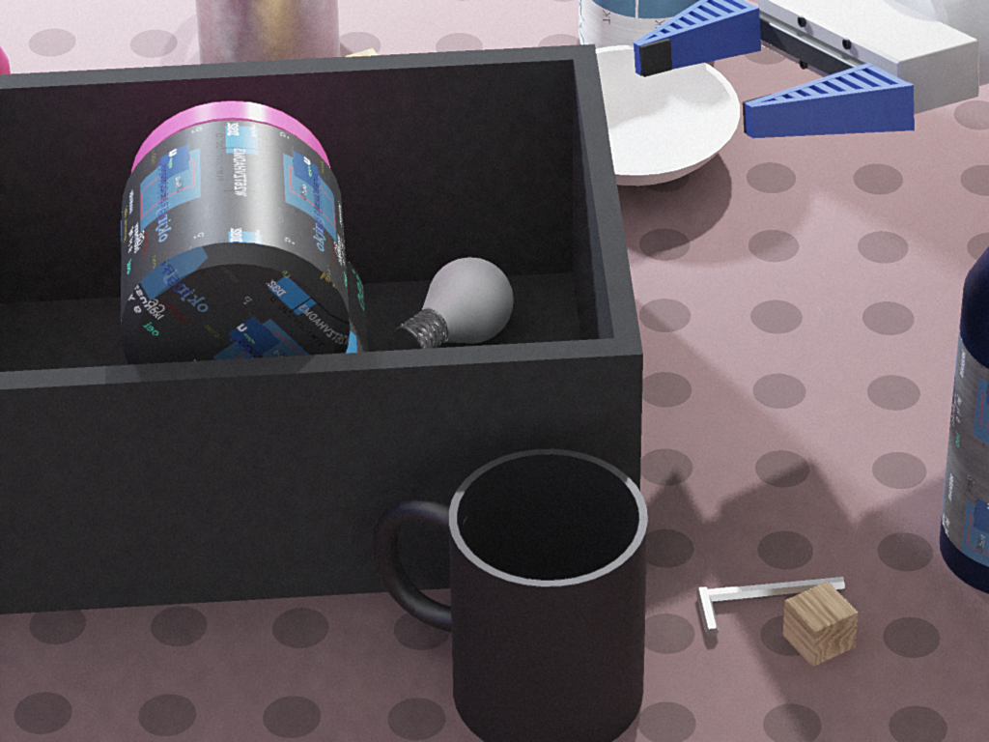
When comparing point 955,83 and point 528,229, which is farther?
point 528,229

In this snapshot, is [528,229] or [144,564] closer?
[144,564]

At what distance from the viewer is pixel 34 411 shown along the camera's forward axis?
144.0cm

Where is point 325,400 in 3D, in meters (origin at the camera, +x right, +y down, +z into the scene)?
(-0.065, 0.011, 1.448)

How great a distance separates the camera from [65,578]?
1.500m

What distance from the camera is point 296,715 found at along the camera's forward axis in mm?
1468

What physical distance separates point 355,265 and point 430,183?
55 mm

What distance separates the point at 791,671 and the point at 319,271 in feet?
0.802

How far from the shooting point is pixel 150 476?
1.467 meters

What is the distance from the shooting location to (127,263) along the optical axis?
147.1cm

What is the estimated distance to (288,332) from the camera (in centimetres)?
146.0

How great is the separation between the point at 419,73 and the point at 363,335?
0.374 feet

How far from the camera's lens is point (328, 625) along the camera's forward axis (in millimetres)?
1504

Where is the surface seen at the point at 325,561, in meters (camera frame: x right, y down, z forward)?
(-0.067, 0.076, 1.504)

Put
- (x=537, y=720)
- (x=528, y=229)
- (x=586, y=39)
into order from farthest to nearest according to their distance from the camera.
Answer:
(x=586, y=39) > (x=528, y=229) > (x=537, y=720)

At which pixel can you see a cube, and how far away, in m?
(820, 623), 1.474 m

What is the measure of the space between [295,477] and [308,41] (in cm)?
33.9

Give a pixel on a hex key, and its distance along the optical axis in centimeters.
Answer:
(752, 593), 151.0 centimeters

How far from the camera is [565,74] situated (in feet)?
5.217
